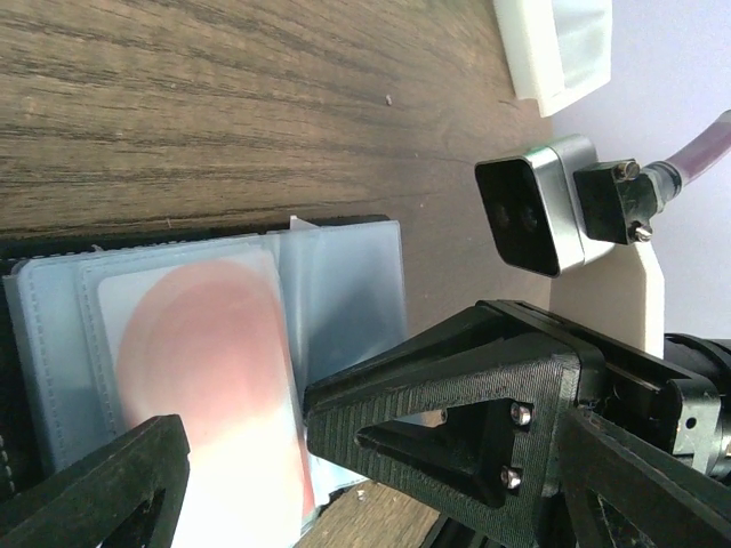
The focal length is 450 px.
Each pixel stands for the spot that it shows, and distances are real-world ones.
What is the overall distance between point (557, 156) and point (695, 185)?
55.3cm

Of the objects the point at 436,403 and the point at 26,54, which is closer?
the point at 26,54

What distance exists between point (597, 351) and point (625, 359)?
0.49 inches

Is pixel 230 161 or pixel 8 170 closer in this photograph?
pixel 8 170

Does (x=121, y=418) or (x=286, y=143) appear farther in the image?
(x=286, y=143)

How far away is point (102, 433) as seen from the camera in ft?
0.303

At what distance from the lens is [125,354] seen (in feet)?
0.318

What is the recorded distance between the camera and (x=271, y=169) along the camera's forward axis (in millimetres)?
151

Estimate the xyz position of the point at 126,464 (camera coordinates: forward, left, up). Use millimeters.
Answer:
(73, 40, -31)

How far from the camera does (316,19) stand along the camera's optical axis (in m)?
0.176

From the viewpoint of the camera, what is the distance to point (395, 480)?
0.138 metres

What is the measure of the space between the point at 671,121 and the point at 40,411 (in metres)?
0.680

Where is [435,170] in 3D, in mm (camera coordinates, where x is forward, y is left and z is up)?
(266, -39, 64)

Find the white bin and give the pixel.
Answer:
(560, 51)

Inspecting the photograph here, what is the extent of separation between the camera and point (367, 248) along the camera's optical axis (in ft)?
0.570

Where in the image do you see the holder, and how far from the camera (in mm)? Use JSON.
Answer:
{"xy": [343, 285], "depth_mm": 162}

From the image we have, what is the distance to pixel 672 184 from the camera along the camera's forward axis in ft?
0.410

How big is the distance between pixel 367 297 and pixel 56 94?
0.370ft

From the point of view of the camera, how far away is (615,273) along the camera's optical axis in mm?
147
